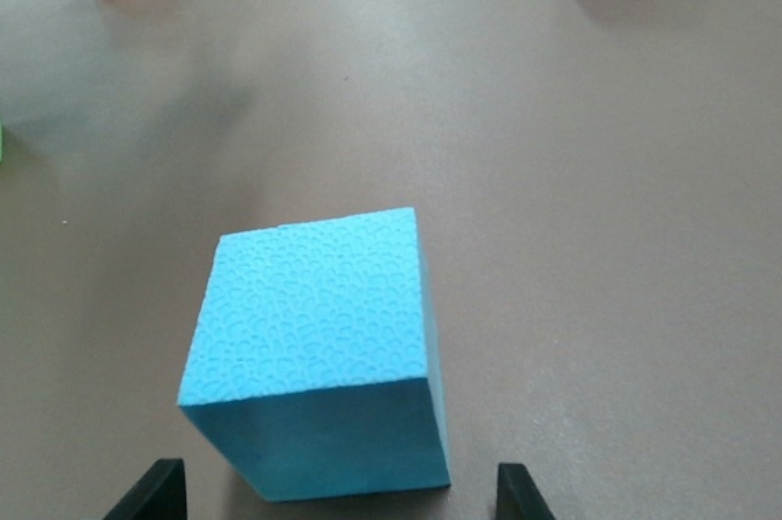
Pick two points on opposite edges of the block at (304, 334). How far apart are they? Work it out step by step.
Real size ≈ 8.5 cm
Edges: (294, 224), (320, 496)
Apparent size = √((320 − 294)² + (496 − 224)²) = 273 px
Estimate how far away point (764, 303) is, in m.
0.187
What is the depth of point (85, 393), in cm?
21.5
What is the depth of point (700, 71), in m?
0.282
